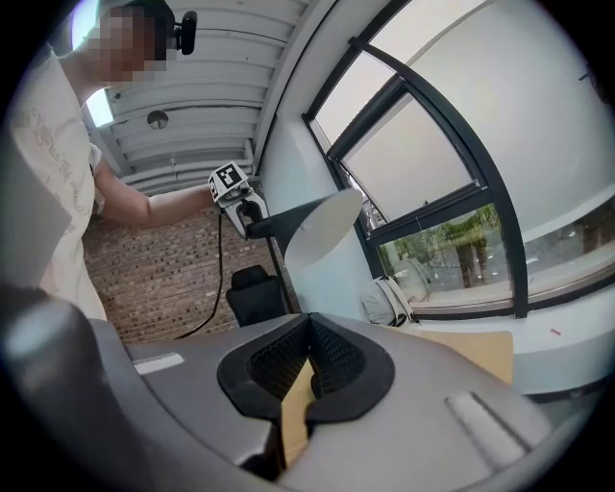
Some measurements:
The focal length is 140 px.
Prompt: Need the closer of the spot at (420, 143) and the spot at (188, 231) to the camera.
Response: The spot at (420, 143).

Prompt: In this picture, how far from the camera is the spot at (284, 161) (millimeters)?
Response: Roughly 1363mm.

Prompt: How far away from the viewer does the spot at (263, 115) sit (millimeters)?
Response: Roughly 1272mm.

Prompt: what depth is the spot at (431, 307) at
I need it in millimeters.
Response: Roughly 817mm.

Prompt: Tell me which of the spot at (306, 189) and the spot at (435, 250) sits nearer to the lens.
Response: The spot at (435, 250).

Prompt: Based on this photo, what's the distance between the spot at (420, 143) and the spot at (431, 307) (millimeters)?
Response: Roughly 1151mm.

